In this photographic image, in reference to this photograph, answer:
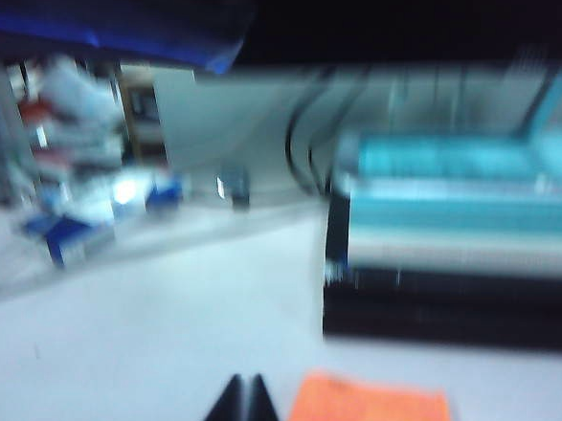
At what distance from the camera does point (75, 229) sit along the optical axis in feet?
1.565

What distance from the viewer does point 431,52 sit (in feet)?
1.125

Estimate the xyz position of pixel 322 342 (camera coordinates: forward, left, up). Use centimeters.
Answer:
(34.6, -3.3, -10.5)

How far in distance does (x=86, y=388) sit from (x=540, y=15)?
42.9cm

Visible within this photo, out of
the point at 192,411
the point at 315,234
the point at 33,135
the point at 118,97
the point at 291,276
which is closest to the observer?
the point at 192,411

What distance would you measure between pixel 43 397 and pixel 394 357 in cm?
25.5

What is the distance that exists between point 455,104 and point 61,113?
0.580 metres

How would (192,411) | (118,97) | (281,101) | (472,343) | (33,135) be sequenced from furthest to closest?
(118,97), (33,135), (281,101), (472,343), (192,411)

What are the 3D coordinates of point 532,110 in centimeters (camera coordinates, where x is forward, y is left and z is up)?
(40.7, -23.6, 9.4)

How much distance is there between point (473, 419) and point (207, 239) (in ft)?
1.031

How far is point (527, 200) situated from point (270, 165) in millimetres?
324

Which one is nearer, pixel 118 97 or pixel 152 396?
pixel 152 396

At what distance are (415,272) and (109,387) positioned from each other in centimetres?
24.2

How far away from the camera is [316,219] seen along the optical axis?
525 millimetres

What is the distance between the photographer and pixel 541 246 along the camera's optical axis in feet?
1.074

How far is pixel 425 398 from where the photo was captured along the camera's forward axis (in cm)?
28.2

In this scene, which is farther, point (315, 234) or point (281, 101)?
point (281, 101)

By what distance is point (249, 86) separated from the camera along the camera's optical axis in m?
0.536

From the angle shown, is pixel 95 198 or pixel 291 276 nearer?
pixel 291 276

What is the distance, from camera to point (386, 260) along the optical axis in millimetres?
347

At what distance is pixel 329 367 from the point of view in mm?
322

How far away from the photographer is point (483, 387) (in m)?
0.301

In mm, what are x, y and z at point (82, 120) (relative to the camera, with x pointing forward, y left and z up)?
(697, 314, 143)
